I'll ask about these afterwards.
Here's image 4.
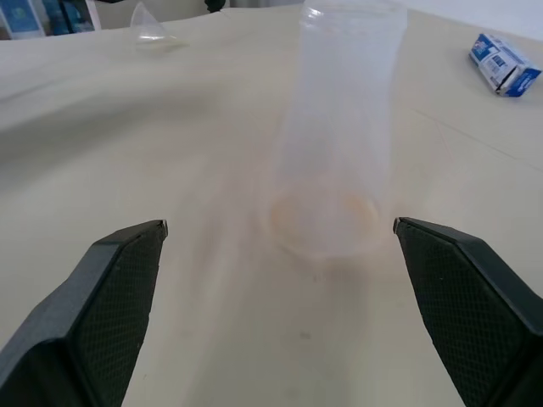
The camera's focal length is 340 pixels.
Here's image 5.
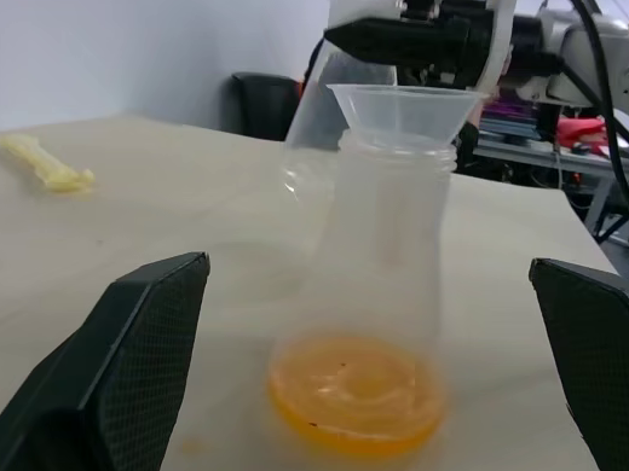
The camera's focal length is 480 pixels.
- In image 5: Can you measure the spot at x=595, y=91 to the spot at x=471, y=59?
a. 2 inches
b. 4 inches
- b.
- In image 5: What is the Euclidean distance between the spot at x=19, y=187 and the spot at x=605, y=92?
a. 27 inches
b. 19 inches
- b.
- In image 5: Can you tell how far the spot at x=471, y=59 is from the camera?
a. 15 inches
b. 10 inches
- b.
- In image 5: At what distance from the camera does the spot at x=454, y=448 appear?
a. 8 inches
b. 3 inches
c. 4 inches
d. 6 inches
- a.
